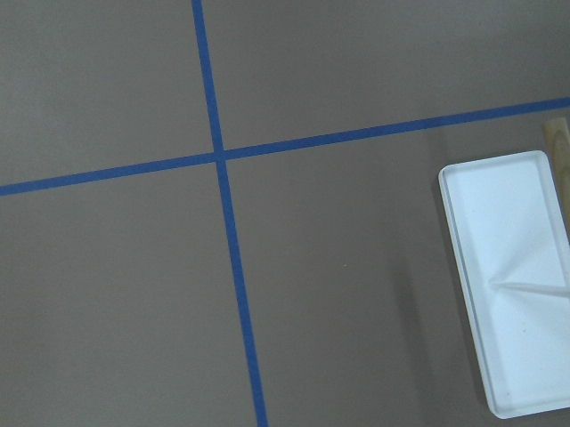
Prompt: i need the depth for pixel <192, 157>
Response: 0.415 m

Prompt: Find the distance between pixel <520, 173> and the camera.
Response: 0.406 m

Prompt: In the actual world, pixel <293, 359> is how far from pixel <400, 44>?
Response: 0.332 m

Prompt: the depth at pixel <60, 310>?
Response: 0.402 m

